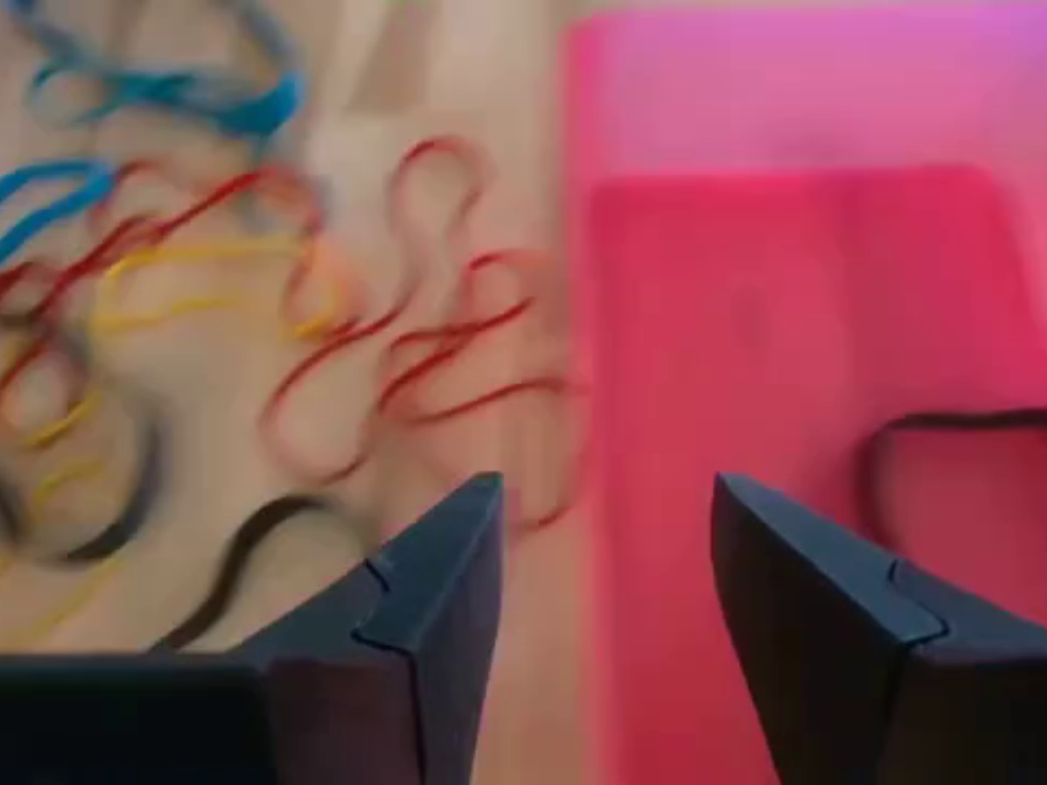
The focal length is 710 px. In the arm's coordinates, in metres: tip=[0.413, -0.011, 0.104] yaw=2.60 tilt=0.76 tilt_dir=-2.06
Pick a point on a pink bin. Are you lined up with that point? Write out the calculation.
Pink bin: pixel (901, 210)
Where the gripper would land if lowered straight down: (609, 599)
Offset right in the image ≈ 0.116 m
Offset up in the image ≈ 0.143 m
Image right, in the arm's axes = (cos(yaw), sin(yaw)) = (cos(2.60), sin(2.60)) = (-0.857, 0.516)
Image up, in the arm's axes = (-sin(yaw), cos(yaw)) = (-0.516, -0.857)
Move = offset right · image right + offset up · image up = 0.116 · (-0.857, 0.516) + 0.143 · (-0.516, -0.857) = (-0.173, -0.063) m
Goal = tip + move = (0.413, -0.011) + (-0.173, -0.063) = (0.240, -0.074) m
Length of the move = √((-0.173)² + (-0.063)²) = 0.184 m
Lined up (within 0.02 m)? 0.184 ≥ 0.02, so no
